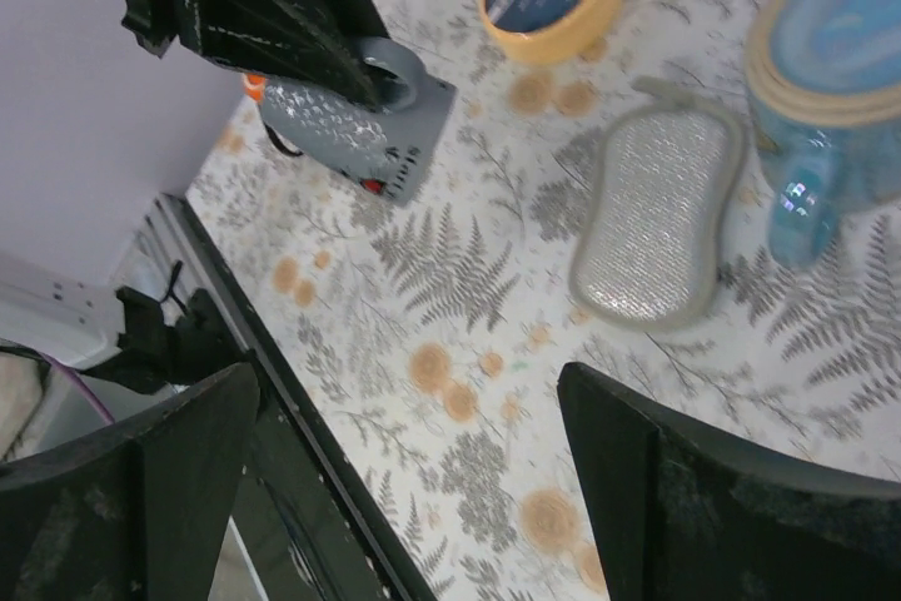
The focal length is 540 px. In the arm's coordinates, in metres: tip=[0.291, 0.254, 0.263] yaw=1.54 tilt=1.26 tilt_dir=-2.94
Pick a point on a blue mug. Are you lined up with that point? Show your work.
Blue mug: at (845, 113)
Going straight down, the gripper lands at: (642, 432)
Offset right in the image ≈ 0.123 m
Offset up in the image ≈ 0.112 m
Image right, in the arm's axes = (cos(yaw), sin(yaw)) = (cos(1.54), sin(1.54)) = (0.031, 1.000)
Image up, in the arm's axes = (-sin(yaw), cos(yaw)) = (-1.000, 0.031)
Move = offset right * image right + offset up * image up = 0.123 * (0.031, 1.000) + 0.112 * (-1.000, 0.031) = (-0.108, 0.126) m
Goal = tip + move = (0.291, 0.254) + (-0.108, 0.126) = (0.183, 0.380) m
Distance to move = sqrt((-0.108)^2 + 0.126^2) = 0.166 m
Lined up (within 0.02 m)? 0.166 >= 0.02, so no
